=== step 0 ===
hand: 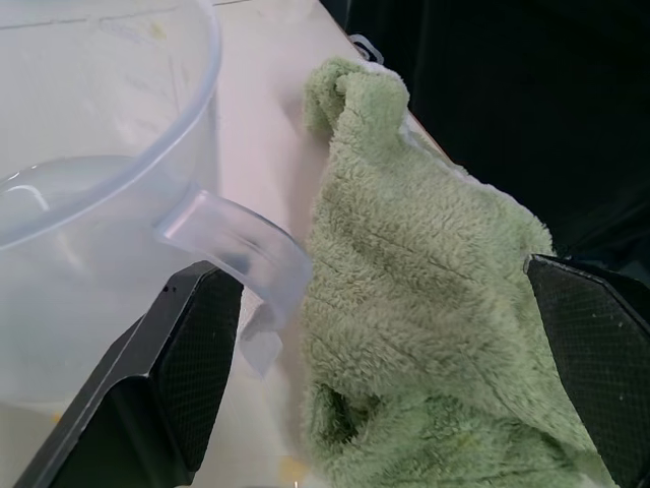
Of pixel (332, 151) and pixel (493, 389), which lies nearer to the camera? pixel (493, 389)
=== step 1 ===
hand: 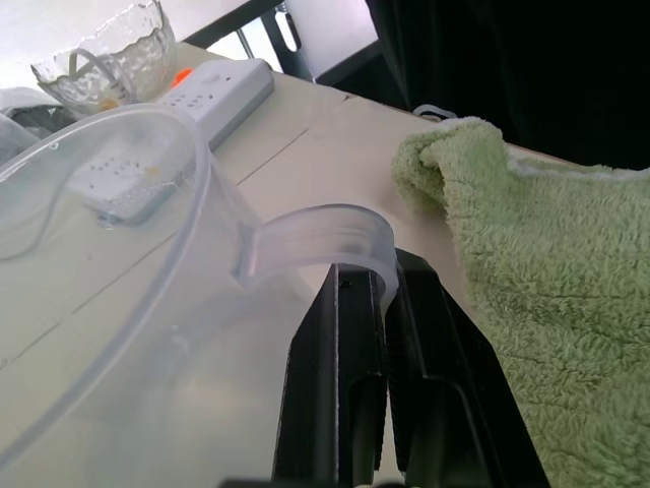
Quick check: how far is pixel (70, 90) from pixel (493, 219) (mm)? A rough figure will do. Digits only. 451
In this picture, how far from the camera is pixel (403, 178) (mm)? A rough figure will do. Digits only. 185
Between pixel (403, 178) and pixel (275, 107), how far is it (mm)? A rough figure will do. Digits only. 206
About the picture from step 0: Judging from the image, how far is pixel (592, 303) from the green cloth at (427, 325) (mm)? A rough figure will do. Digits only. 54
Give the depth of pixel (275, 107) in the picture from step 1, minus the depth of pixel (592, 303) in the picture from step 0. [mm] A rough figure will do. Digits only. 277
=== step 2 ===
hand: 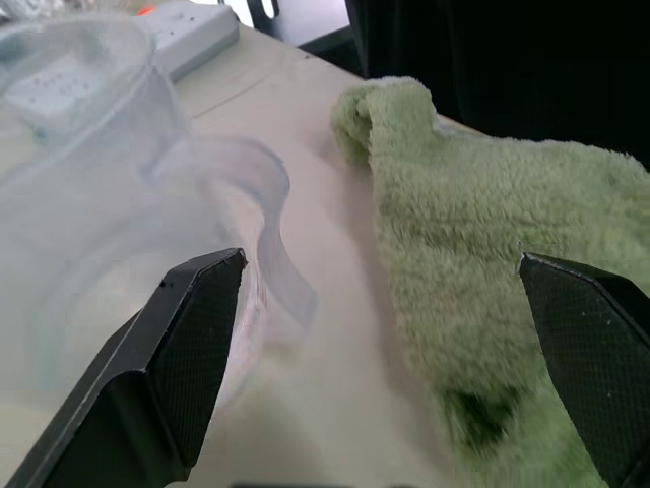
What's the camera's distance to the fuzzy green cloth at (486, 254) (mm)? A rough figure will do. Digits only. 124
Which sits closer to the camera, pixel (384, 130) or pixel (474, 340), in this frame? pixel (474, 340)
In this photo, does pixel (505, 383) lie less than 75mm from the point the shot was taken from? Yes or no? no
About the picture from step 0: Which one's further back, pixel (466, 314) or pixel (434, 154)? pixel (434, 154)
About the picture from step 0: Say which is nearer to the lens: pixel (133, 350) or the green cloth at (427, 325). pixel (133, 350)
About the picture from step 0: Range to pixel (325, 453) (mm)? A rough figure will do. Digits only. 130
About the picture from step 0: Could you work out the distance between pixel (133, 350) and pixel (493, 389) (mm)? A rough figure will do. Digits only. 95
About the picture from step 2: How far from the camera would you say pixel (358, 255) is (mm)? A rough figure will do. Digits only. 188
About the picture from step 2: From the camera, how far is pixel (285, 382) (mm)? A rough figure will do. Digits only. 152
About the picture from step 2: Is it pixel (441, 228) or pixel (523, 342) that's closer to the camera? pixel (523, 342)
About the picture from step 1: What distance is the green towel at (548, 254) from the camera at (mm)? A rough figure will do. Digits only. 119
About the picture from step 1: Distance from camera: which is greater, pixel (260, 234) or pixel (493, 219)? pixel (493, 219)
